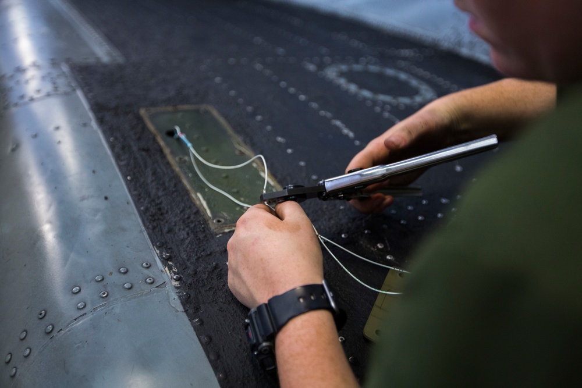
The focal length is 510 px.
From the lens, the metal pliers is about 49.5 centimeters away.
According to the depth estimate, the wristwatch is 39.4 centimeters from the camera.
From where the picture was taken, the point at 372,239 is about 55.3 centimeters away.
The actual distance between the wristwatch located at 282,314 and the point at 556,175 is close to 21.6 centimeters.
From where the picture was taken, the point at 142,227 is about 52.1 centimeters away.
